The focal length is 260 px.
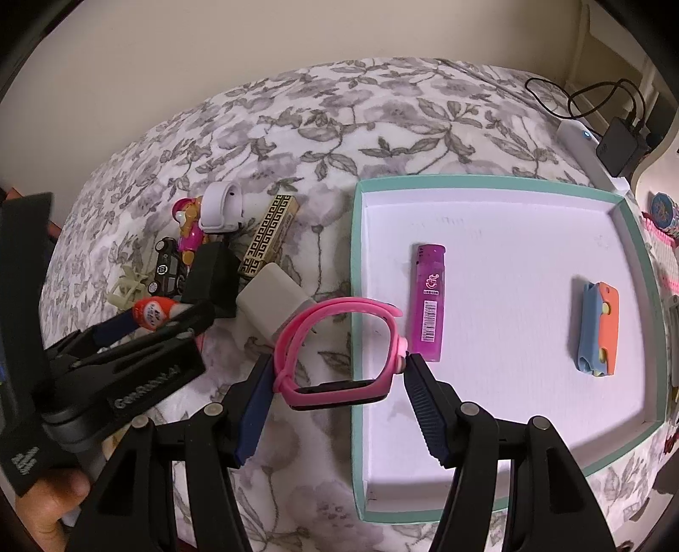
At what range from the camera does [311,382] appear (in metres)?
0.172

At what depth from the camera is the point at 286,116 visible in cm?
27.8

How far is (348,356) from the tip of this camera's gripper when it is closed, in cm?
4.5

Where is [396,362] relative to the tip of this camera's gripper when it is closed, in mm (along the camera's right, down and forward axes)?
(25, -4, -17)

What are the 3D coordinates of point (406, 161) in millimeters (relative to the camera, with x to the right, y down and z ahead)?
(64, -121, 216)

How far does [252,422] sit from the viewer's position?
81 millimetres

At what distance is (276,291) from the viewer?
0.171m

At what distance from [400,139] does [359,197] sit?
4.32 inches

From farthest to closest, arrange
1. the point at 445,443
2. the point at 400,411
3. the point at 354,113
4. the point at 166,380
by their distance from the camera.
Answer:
the point at 354,113, the point at 400,411, the point at 166,380, the point at 445,443

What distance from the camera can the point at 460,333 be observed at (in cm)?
15.9

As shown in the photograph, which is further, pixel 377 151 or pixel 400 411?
pixel 377 151

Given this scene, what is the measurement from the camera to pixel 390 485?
0.136 meters

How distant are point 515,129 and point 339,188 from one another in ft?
0.756

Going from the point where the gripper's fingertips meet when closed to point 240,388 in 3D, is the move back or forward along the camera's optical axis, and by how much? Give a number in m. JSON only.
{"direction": "back", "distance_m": 0.040}

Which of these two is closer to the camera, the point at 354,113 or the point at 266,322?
the point at 266,322

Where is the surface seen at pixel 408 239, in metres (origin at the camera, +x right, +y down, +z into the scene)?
(0.053, -0.039, 0.188)

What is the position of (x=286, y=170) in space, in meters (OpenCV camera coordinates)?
(-0.053, -0.123, 0.241)

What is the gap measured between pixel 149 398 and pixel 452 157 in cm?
28.5

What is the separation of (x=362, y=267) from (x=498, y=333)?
10.7cm

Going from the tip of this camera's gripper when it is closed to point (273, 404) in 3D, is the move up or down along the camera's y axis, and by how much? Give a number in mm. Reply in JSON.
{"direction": "down", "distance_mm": 45}

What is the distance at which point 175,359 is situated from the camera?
0.314ft

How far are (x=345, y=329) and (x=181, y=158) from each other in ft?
1.172

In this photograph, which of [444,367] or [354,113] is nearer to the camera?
[444,367]

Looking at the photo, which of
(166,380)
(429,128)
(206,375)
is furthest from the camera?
(429,128)

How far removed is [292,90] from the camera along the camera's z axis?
0.306 meters

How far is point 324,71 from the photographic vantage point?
1.025 feet

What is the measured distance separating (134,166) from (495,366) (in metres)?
0.644
